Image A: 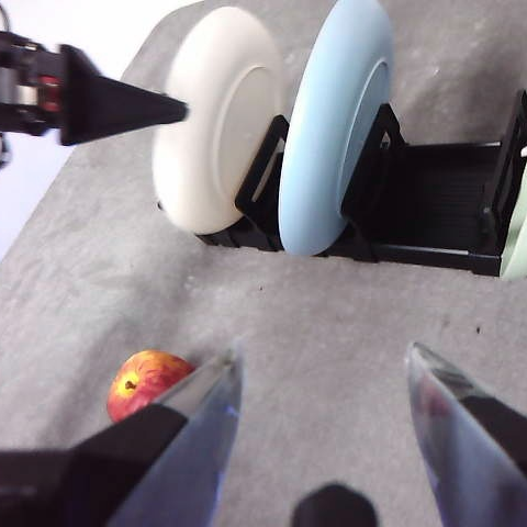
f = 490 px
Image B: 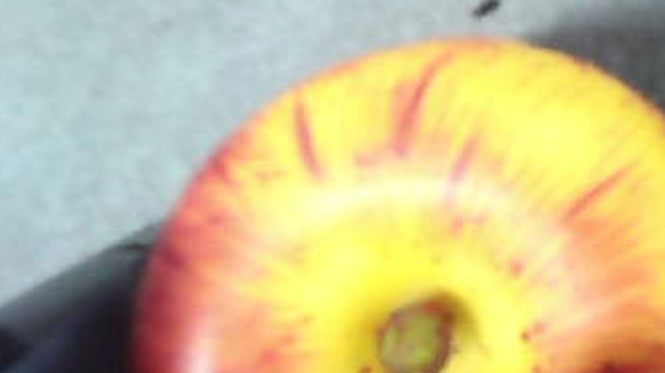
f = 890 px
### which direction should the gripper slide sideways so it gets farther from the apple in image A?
right

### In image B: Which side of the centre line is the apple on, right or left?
right

